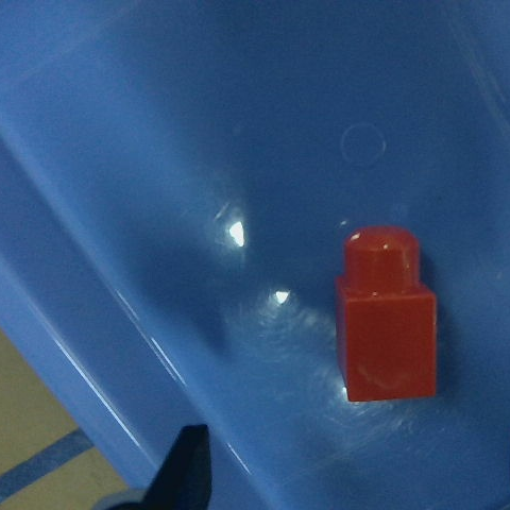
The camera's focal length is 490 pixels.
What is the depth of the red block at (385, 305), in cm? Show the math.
Physical size ≈ 6.0 cm
Edge pixels: (384, 226), (388, 398)
Size in the image = sqrt((388 - 384)^2 + (398 - 226)^2) = 172 px
Depth = focal length * physical size / size in the image = 490 * 6.0 / 172 = 17.1 cm
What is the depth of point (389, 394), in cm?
16.7
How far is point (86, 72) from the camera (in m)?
0.167
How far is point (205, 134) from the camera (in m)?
0.175
